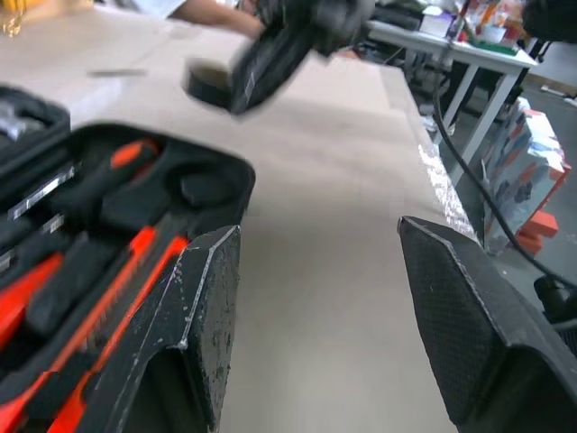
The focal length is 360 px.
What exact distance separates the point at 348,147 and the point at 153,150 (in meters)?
0.197

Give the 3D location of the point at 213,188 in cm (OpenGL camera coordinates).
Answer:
(-5.1, 2.0, -23.9)

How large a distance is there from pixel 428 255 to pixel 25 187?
0.223 meters

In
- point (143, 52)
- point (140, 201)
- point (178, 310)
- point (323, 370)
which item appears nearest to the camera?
point (178, 310)

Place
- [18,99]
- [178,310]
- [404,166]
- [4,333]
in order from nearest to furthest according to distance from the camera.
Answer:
1. [178,310]
2. [4,333]
3. [18,99]
4. [404,166]

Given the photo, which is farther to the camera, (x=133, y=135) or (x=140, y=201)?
(x=133, y=135)

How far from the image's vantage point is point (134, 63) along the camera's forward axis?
0.444m

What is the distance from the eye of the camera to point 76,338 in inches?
5.71

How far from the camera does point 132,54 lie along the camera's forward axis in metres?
0.468

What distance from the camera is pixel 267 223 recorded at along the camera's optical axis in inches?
9.89

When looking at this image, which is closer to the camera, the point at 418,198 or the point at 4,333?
the point at 4,333

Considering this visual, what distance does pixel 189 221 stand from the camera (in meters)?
0.211

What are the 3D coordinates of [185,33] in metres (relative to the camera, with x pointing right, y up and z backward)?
(-0.175, 0.308, -0.588)

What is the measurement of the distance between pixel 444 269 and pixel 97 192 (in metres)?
0.206

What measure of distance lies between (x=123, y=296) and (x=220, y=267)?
0.114 m

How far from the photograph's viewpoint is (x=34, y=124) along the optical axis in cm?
25.1

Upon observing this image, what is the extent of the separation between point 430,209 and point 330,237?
0.112 meters

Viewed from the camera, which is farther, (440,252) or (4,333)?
(4,333)

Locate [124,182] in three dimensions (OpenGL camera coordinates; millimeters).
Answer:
(-106, 22, -226)

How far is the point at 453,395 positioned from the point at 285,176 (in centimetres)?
24.6

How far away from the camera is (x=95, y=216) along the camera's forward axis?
20.2 centimetres

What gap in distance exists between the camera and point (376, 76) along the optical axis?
575 mm

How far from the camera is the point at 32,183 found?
208 mm
